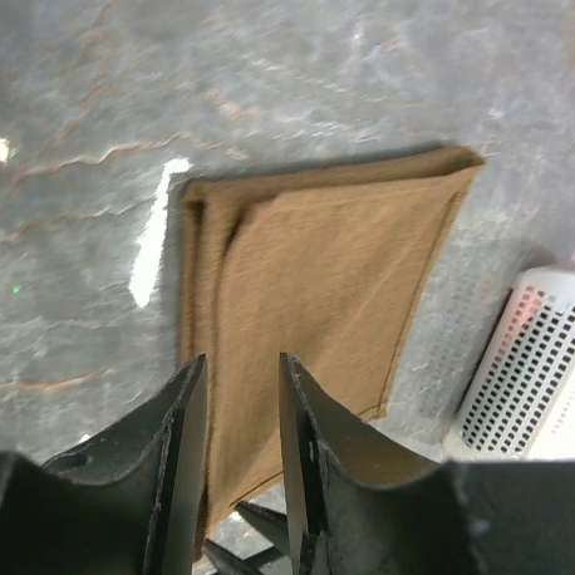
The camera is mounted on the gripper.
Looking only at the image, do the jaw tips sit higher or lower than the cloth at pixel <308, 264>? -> lower
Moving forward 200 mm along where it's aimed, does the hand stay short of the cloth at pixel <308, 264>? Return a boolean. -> false
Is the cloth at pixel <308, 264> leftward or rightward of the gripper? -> right
